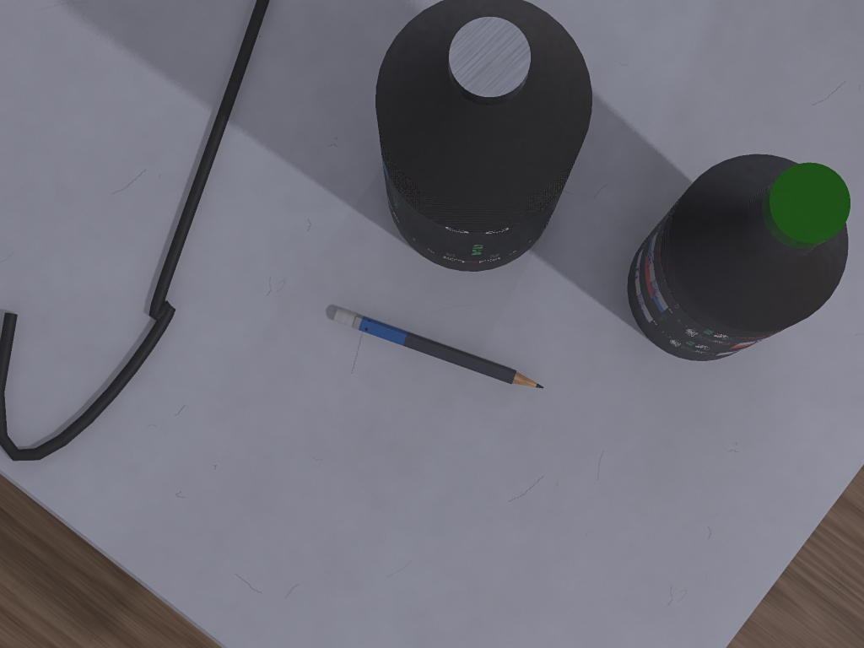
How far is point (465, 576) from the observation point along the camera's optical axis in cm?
103.7

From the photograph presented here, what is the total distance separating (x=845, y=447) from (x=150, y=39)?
1.370 ft

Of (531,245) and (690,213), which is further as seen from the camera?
(531,245)

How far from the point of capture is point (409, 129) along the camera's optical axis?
802mm

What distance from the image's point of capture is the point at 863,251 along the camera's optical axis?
1.052m

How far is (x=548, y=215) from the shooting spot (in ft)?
3.149

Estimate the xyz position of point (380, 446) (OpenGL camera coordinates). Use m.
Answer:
(-0.026, -0.063, -1.042)

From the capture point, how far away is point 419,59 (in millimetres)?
793

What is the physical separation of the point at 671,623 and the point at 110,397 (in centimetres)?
30.8

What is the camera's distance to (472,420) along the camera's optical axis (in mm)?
1044

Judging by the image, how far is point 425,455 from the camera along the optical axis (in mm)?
1042

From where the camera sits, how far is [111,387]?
3.407ft

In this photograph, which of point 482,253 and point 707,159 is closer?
point 482,253

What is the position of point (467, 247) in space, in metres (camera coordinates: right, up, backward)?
(0.016, 0.036, -0.951)

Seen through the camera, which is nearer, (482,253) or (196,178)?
(482,253)

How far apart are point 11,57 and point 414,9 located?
0.695ft

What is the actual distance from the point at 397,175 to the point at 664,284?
13.8 cm
